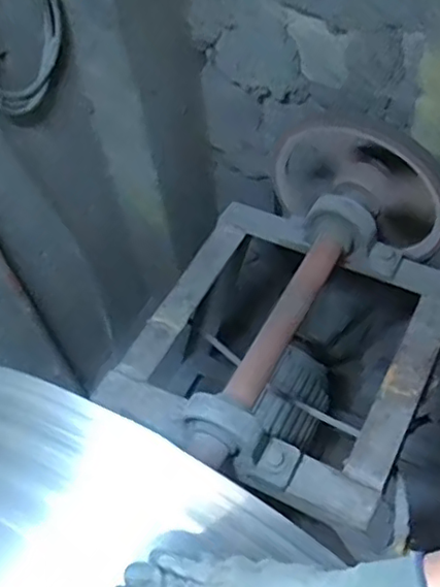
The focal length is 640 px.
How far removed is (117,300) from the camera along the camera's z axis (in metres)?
1.316

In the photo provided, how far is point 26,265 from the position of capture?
1.093 m

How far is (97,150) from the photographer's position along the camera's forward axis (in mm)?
1091

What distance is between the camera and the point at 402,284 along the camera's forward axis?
0.827 meters

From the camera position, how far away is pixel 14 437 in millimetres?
500

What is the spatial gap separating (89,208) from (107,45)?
34.4 centimetres

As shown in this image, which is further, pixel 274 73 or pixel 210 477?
pixel 274 73

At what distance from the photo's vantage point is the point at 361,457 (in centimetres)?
71.1

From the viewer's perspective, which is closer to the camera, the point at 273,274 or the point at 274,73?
the point at 274,73

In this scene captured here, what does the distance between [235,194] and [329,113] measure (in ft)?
0.980

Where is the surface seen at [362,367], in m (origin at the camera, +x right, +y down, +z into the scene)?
(0.288, 0.150, 1.271)

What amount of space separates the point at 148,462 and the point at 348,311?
0.910 metres

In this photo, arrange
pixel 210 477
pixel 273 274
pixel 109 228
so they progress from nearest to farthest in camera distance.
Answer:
pixel 210 477 → pixel 109 228 → pixel 273 274

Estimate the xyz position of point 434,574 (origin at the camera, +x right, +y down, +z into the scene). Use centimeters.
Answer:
(12.1, 15.8, 35.2)

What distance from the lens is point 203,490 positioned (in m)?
0.446

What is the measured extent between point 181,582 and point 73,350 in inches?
33.58

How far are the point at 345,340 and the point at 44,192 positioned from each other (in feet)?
2.213

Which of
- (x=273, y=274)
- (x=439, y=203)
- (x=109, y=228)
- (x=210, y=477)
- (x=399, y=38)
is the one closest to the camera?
(x=210, y=477)

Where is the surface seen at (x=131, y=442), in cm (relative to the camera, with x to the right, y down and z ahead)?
(-6.3, 10.5, 45.7)

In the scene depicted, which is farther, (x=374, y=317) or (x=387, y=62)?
(x=374, y=317)

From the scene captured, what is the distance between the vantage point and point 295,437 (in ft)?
3.569

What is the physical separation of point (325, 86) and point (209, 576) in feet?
2.578

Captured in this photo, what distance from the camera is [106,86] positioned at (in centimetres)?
98.1
